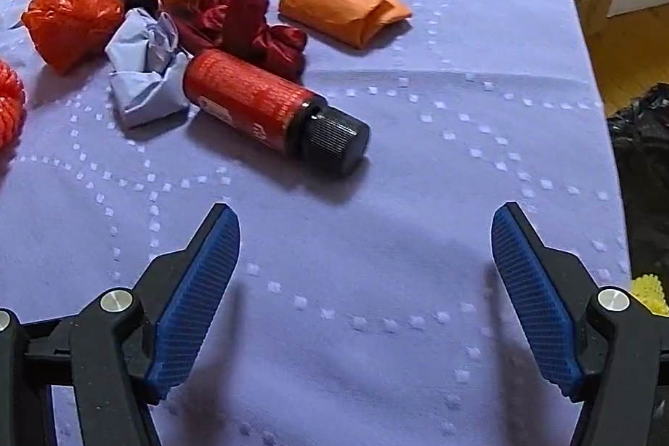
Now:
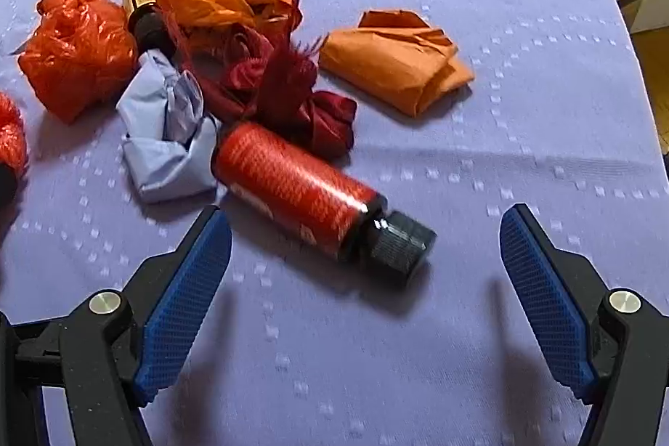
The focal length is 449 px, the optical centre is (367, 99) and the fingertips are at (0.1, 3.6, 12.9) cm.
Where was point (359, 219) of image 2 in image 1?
[300, 111]
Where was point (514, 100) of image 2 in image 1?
[449, 32]
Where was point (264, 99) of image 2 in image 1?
[227, 31]
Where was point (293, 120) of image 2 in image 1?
[252, 47]
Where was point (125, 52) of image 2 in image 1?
[113, 8]
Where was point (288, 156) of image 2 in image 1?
[244, 69]
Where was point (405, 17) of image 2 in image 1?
out of view
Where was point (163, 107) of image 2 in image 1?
[145, 45]
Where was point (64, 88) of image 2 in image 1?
[60, 39]
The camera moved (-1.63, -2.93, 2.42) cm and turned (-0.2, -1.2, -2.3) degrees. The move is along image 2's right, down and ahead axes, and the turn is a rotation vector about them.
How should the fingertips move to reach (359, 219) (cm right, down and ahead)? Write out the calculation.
Match in image 1: (300, 111)
Lens distortion: small
Corrected for the turn = (300, 111) rotated by (0.2, 1.2, 2.3) degrees = (309, 107)
Disparity in y = 107 − 219 = -112 px
Pixels from centre = 107 − 99 = 8 px
Depth = (focal length × move down − pixels from centre × move ahead) / disparity = (449 × (-2.93) − 8 × 2.42) / (-112) = (-1315.57 − 19.36) / (-112) = -1334.93 / (-112) = 11.9 cm
Right of the camera = (x − centre x) × depth / focal length = (359 − 367) × 11.9 / 449 = -0.2 cm
Down from the camera = (y − centre y) × depth / focal length = (219 − 99) × 11.9 / 449 = 3.2 cm
Offset = (right, down, depth) − fingertips = (-0.2, 3.2, 11.9) − (0.1, 3.6, 12.9) = (-0.3, -0.4, -1.0) cm
Between the fingers? yes
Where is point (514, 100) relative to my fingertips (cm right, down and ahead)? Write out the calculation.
Match in image 1: (449, 32)
Lens distortion: small
Corrected for the turn = (449, 32) rotated by (0.2, 1.2, 2.3) degrees = (461, 34)
Disparity in y = 34 − 100 = -66 px
Pixels from centre = 34 − 99 = -65 px
Depth = (focal length × move down − pixels from centre × move ahead) / disparity = (449 × (-2.93) − (-65) × 2.42) / (-66) = (-1315.57 − (-157.3)) / (-66) = -1158.27 / (-66) = 17.5 cm
Right of the camera ≈ 6.0 cm
Down from the camera ≈ 0.1 cm
Offset = (right, down, depth) − fingertips = (6.0, 0.1, 17.5) − (0.1, 3.6, 12.9) = (5.9, -3.5, 4.6) cm
Between the fingers? no
